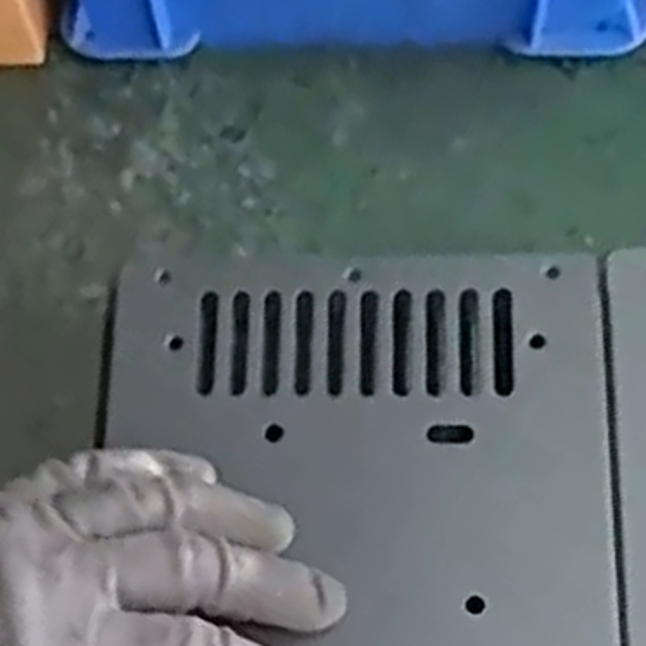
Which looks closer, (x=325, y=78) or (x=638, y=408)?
(x=638, y=408)

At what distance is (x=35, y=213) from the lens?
0.436 m

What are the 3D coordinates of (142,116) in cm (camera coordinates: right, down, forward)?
(-6.4, -7.2, 45.3)

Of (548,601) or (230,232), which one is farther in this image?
(230,232)

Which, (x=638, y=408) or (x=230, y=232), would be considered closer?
(x=638, y=408)

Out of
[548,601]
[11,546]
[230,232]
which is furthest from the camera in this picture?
[230,232]

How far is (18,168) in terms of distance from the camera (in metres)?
0.443

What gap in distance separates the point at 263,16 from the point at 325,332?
4.68 inches

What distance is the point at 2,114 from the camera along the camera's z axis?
1.488ft

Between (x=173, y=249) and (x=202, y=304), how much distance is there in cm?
3.0

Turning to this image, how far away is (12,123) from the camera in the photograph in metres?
0.452

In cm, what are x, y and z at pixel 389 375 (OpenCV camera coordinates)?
(2.0, 1.6, 39.1)

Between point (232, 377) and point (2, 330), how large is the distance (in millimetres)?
84

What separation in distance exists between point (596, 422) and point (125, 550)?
0.474ft

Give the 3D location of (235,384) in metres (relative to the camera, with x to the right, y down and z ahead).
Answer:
(-0.027, 0.019, 0.391)

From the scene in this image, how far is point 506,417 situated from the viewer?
384mm

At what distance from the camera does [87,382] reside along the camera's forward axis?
0.408 metres

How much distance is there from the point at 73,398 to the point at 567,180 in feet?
0.578

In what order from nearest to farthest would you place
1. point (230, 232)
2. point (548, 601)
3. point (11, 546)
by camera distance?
point (11, 546), point (548, 601), point (230, 232)

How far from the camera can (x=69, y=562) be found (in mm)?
321

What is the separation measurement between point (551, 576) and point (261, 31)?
21.3cm

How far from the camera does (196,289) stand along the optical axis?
0.407 metres

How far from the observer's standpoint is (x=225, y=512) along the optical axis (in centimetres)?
34.8
